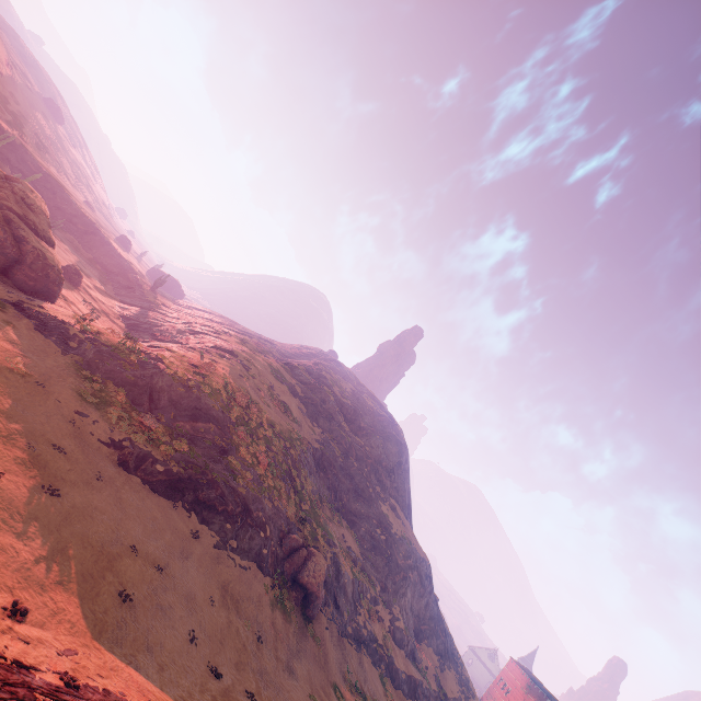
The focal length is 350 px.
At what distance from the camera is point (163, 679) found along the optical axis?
449 inches

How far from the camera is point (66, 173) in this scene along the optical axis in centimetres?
7075

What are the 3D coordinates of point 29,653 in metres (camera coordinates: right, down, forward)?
(-7.75, 7.30, 8.45)

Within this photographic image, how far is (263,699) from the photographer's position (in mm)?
14945

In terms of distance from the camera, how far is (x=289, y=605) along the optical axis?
2383cm

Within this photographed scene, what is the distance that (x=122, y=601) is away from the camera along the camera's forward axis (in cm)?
1275

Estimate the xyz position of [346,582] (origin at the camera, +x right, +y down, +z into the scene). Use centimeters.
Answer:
(-35, 2134, 3228)

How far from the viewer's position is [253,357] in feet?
154

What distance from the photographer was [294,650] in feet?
69.6

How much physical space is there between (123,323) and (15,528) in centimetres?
3821

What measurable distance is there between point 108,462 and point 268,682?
13294 millimetres

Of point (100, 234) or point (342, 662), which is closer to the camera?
point (342, 662)

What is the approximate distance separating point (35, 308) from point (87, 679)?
69.8ft

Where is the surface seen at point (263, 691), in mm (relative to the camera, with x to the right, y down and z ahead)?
(-3853, 15096, 15508)

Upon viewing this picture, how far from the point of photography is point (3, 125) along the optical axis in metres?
53.2

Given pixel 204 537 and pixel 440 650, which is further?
pixel 440 650

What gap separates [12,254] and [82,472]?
16494mm

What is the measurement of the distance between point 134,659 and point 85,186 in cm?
9905

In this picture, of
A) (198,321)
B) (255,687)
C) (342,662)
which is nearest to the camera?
(255,687)

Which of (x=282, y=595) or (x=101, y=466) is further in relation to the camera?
(x=282, y=595)

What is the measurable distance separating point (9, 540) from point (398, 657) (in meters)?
37.0

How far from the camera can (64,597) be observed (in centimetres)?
1092

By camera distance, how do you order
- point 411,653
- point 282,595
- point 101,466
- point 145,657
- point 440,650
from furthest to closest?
point 440,650, point 411,653, point 282,595, point 101,466, point 145,657
